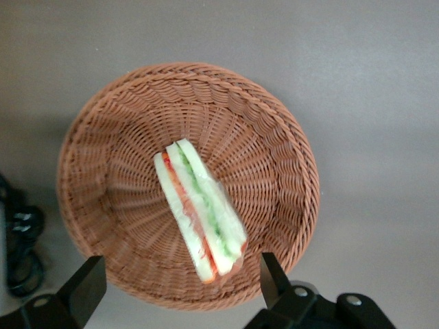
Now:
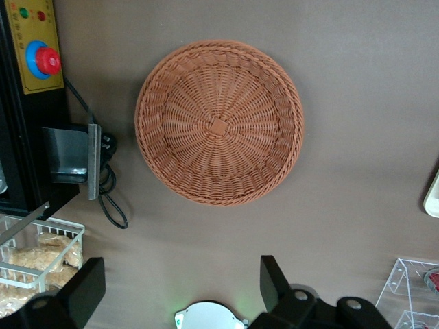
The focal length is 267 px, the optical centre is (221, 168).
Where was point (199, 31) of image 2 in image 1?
[153, 56]
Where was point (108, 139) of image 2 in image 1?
[26, 217]
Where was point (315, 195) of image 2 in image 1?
[339, 278]
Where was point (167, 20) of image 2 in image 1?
[105, 43]
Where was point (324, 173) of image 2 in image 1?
[349, 247]
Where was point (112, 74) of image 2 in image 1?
[30, 122]
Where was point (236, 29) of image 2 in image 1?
[205, 50]
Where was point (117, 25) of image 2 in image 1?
[33, 53]
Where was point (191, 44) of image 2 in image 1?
[135, 72]
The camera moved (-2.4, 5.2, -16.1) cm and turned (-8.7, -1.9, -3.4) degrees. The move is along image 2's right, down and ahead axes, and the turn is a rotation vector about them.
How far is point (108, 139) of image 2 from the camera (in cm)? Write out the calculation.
Match in image 1: (26, 217)
Lens distortion: small
Without the rotation = (26, 217) rotated by (8.7, 1.9, 3.4) degrees = (40, 164)
Disparity in x = 40 - 108 = -68 px
Pixels from centre = 40 - 221 = -181 px
Depth = (focal length * move right - pixels from centre * move ahead) / disparity = (267 * (-2.4) - (-181) * (-16.1)) / (-68) = (-640.8 - 2914.1) / (-68) = -3554.9 / (-68) = 52.3 cm
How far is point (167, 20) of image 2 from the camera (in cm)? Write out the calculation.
Match in image 1: (105, 43)
Lens distortion: small
Without the rotation = (105, 43) rotated by (8.7, 1.9, 3.4) degrees = (115, -16)
Disparity in x = 115 - 167 = -52 px
Pixels from centre = 115 - 221 = -106 px
Depth = (focal length * move right - pixels from centre * move ahead) / disparity = (267 * (-2.4) - (-106) * (-16.1)) / (-52) = (-640.8 - 1706.6) / (-52) = -2347.4 / (-52) = 45.1 cm
